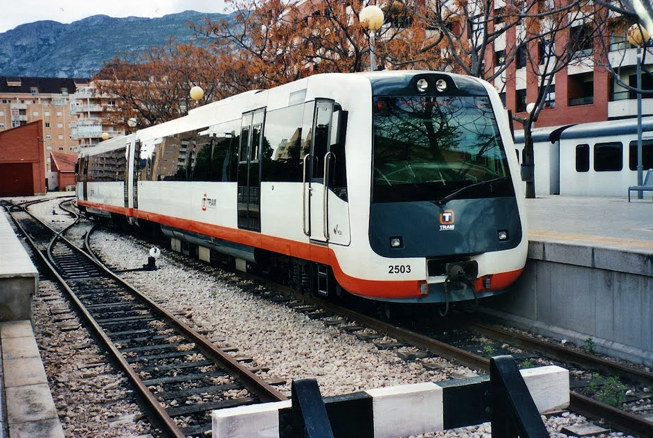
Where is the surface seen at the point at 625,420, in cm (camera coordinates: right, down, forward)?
(214, 144, 504)

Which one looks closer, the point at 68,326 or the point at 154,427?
the point at 154,427

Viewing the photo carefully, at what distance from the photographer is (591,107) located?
118 feet

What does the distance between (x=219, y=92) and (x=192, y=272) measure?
79.9ft

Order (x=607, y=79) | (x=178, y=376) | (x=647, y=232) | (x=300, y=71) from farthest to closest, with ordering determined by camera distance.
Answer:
(x=607, y=79) > (x=300, y=71) > (x=647, y=232) > (x=178, y=376)

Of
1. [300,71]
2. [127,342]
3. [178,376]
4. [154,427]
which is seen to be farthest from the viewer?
[300,71]

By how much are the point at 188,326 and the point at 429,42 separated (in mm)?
21438

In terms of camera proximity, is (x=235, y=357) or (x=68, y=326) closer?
(x=235, y=357)

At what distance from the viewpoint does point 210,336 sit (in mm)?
8386

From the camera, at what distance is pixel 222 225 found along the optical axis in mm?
12321

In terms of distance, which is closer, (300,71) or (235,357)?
(235,357)

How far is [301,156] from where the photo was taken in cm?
909

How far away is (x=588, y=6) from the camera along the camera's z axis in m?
18.7

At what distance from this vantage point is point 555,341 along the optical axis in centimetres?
777

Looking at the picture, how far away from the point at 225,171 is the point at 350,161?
4.66 metres

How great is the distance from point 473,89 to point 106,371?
5217 millimetres

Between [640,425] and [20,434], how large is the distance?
4.21 meters

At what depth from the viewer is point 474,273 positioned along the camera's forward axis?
7856mm

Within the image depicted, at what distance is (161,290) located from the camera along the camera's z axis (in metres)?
11.8

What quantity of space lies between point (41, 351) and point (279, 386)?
122 inches

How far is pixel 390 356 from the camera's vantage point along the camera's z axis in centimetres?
720

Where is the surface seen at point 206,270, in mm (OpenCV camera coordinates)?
(-2422, 1036, 14144)

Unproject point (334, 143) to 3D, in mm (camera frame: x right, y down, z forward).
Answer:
(88, -879, 8132)
